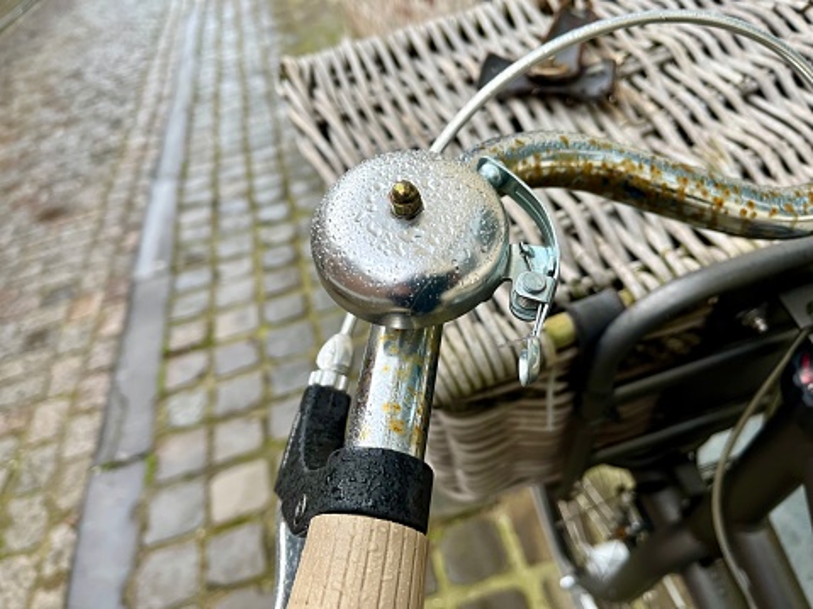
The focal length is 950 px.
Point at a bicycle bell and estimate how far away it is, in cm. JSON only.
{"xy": [409, 240], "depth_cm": 25.1}
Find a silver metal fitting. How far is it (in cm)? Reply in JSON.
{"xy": [335, 358], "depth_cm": 33.1}
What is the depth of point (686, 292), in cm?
39.1
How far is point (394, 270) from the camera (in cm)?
25.0
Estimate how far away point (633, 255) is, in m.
0.446
